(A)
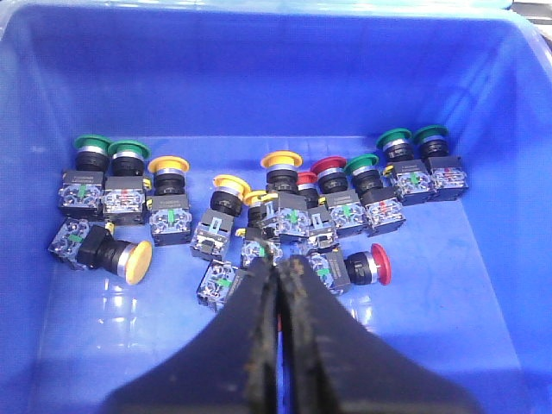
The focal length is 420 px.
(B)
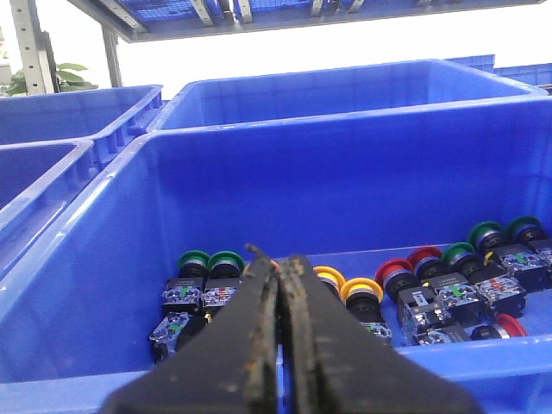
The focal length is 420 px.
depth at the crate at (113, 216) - 31.0 cm
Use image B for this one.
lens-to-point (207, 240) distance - 46.2 cm
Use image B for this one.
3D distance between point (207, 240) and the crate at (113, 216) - 16.2 cm
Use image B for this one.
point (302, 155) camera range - 42.9 cm
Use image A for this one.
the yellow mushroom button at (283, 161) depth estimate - 38.1 cm
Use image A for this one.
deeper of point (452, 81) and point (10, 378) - point (452, 81)
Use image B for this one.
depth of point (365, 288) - 38.4 cm
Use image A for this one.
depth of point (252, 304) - 8.2 cm
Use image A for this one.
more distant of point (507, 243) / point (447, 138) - point (447, 138)
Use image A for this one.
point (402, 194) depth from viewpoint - 42.1 cm
